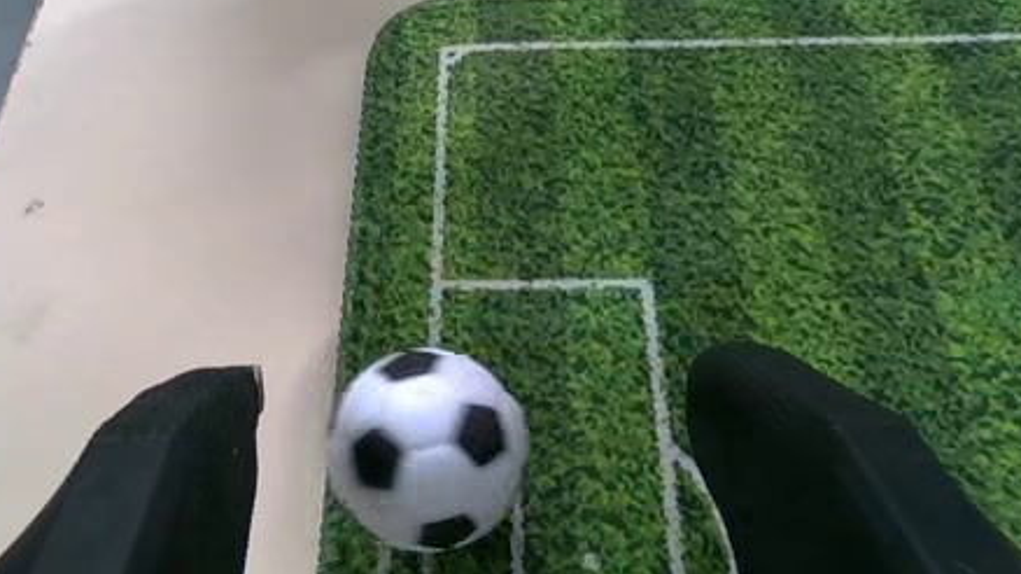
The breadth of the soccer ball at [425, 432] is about 0.9 inches.
